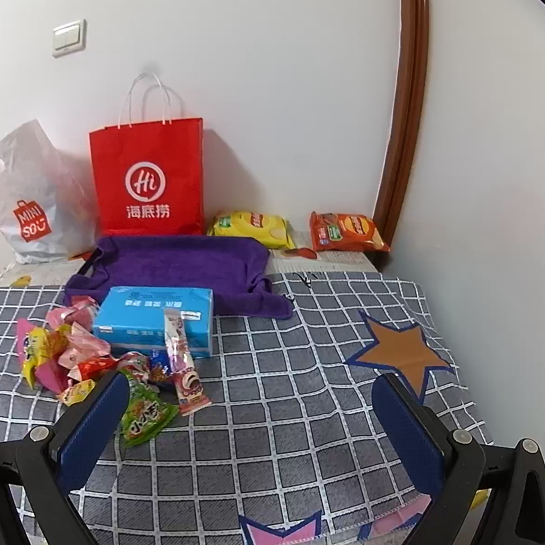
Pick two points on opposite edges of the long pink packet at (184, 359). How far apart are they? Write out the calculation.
Actual size ~ 12.3 cm
Opposite edges: (172, 308), (196, 410)
Apparent size = sqrt((196 - 172)**2 + (410 - 308)**2) = 105 px
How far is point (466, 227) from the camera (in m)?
0.423
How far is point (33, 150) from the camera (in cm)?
38.6
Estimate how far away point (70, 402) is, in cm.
25.4
